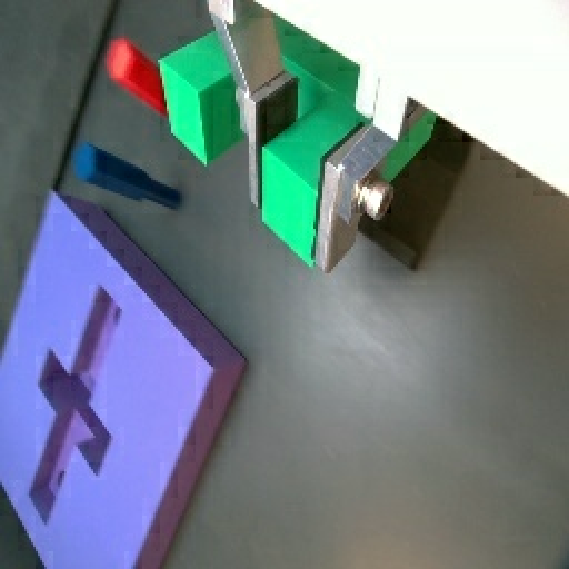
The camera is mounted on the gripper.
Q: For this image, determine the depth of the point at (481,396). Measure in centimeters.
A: 23.2 centimetres
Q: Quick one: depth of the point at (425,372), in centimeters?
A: 24.7 centimetres
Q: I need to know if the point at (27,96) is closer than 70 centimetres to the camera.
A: Yep
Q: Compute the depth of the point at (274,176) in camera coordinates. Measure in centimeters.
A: 14.2 centimetres
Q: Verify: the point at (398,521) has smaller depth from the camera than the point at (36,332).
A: Yep
